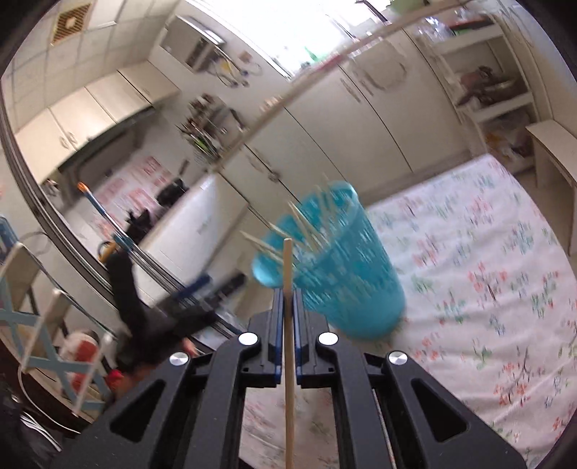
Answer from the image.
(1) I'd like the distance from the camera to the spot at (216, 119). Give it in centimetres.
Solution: It's roughly 162.6 cm from the lens.
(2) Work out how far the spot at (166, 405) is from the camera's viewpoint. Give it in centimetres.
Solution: 4.5 cm or so.
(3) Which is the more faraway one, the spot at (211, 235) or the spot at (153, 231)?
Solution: The spot at (211, 235) is the farther one.
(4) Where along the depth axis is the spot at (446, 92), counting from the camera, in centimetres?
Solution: The camera is 60.9 cm from the spot at (446, 92).
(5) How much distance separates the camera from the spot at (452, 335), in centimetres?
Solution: Maybe 16.8 cm.
